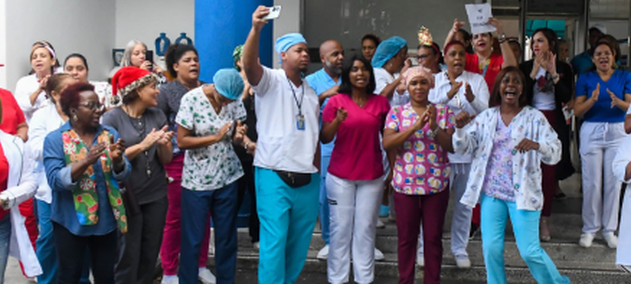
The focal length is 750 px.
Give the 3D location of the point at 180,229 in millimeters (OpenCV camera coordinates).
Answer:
(-967, 634, 5553)

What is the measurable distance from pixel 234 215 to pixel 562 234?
114 inches

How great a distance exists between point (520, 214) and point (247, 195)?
9.27 ft

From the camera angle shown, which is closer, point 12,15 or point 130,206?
point 130,206

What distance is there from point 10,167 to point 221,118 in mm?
1323

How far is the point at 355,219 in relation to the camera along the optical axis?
18.0ft

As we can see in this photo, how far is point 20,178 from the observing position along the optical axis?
168 inches

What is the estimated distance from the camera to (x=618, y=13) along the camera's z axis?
27.5 feet

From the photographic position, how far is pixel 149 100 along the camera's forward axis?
468 cm

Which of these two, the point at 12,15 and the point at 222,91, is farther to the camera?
the point at 12,15

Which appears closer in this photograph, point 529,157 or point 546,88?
point 529,157

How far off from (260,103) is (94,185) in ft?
3.99

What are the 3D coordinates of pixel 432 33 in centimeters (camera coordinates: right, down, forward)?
(135, -124, 853)

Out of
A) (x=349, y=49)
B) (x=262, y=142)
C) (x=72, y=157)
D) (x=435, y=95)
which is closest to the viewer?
(x=72, y=157)

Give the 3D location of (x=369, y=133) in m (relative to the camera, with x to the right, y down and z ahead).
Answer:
(0.38, -0.06, 5.26)

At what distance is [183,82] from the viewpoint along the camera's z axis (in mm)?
5503

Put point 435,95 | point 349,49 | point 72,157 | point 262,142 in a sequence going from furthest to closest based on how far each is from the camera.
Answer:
point 349,49, point 435,95, point 262,142, point 72,157

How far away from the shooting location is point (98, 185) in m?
4.34

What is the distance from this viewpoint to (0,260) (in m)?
4.28

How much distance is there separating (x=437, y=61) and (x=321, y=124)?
1.44m

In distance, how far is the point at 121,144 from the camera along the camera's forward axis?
4.24 m

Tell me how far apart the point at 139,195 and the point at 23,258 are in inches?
29.0

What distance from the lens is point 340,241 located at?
18.1 feet
